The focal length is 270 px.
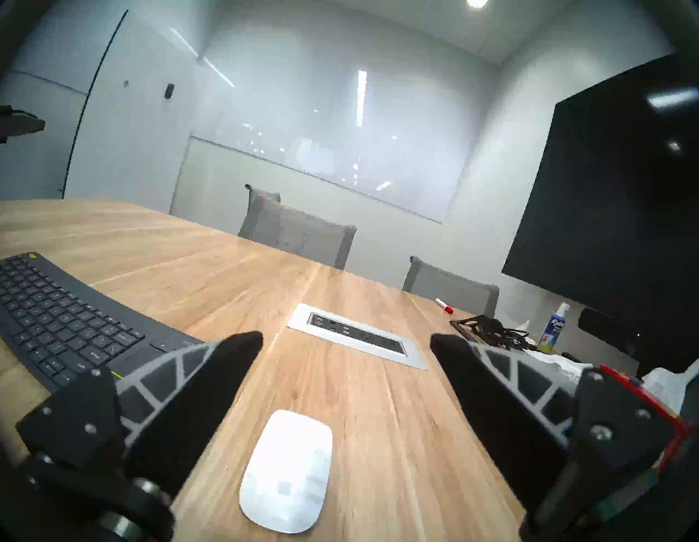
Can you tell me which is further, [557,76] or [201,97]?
[201,97]

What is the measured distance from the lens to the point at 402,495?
0.198m

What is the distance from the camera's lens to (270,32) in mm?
2320

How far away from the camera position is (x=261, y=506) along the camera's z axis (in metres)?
0.144

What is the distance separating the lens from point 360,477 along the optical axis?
0.205 meters

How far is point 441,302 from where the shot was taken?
1.035 metres

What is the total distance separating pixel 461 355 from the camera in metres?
0.090

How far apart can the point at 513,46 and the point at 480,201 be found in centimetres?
161.8

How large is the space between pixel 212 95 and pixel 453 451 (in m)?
3.300

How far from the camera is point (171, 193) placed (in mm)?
2443

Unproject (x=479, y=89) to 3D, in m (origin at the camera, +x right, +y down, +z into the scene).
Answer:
(1.335, -1.854, 2.449)

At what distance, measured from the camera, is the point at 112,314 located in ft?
0.806

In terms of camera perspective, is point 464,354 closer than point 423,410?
Yes

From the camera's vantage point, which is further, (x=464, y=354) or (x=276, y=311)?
(x=276, y=311)

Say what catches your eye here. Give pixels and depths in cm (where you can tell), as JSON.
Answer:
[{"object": "dark grey keyboard", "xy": [63, 325]}, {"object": "white oval mouse", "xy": [288, 468], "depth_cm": 17.2}]

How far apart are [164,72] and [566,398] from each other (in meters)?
2.726

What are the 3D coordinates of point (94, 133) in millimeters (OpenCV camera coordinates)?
(-1683, -898, 1360)

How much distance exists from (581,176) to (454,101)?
2.035m
